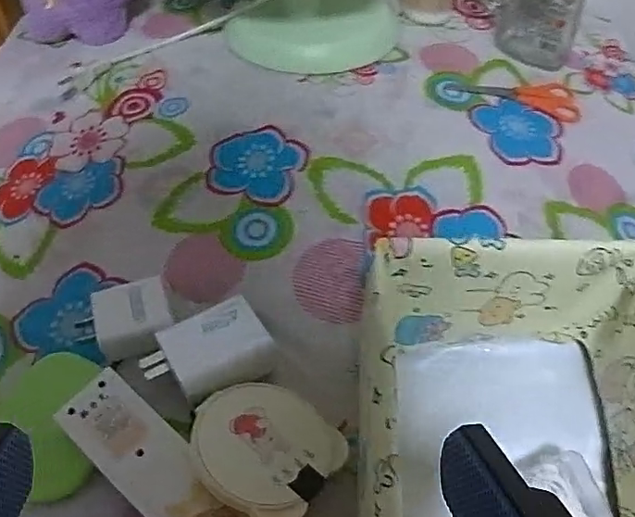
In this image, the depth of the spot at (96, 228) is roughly 393 mm.
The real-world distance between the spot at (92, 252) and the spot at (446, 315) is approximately 245 mm.
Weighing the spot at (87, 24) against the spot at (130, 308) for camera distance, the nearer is the spot at (130, 308).
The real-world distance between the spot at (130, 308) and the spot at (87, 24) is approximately 359 mm.
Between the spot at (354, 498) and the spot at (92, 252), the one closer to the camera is the spot at (354, 498).
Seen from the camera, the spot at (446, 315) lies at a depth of 292 mm.
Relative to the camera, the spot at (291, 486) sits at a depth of 268 mm.
